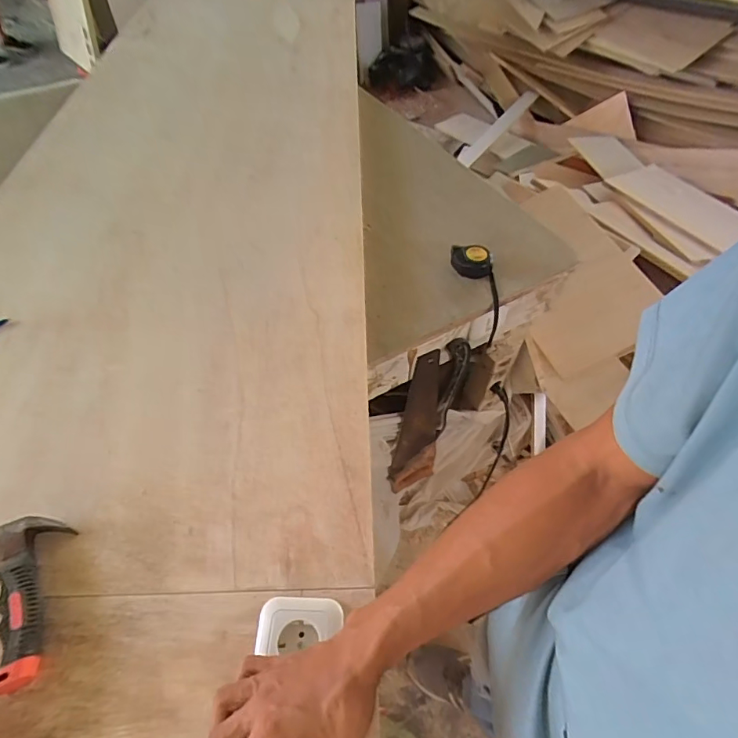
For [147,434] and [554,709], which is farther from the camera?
[147,434]

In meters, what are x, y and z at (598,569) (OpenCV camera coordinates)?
(0.170, 0.148, 0.348)

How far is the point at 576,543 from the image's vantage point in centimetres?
36.3

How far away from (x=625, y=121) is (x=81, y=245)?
6.036 feet

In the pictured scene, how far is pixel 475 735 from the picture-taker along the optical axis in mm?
1044

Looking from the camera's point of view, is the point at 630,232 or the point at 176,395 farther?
the point at 630,232

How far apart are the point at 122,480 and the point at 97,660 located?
7.17 inches

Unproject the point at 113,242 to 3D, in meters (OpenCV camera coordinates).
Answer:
(-0.436, -0.216, 0.803)

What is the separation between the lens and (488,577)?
0.366 m

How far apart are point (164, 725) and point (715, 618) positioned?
43.9cm

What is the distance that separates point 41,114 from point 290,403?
1.135 metres

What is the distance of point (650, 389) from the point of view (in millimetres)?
304

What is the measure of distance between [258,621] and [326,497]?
0.463 feet

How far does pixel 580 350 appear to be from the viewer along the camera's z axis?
1.182 m

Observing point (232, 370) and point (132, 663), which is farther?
point (232, 370)

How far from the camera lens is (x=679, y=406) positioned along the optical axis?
0.923 ft

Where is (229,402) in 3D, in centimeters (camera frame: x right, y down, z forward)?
(-18.2, 4.3, 61.1)

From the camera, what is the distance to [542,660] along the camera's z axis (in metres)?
0.378

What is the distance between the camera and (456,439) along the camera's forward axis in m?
1.179

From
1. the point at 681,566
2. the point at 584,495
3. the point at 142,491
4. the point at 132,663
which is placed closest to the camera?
the point at 681,566

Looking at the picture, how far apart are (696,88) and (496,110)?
79.8cm

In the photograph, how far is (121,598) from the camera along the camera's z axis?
0.473 meters

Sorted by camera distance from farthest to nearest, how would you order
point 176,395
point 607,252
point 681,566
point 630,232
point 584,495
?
point 630,232 > point 607,252 > point 176,395 > point 584,495 > point 681,566
